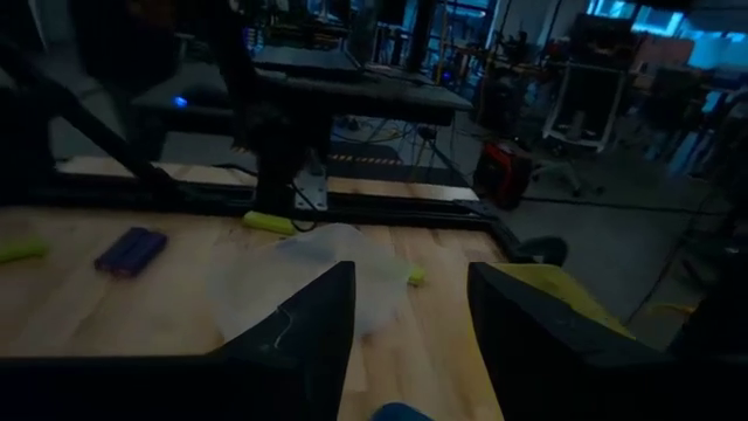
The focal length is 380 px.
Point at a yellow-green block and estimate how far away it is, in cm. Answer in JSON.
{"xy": [269, 222], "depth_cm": 55.6}
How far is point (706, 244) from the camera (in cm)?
258.3
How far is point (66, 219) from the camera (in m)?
0.505
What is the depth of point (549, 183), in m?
3.418
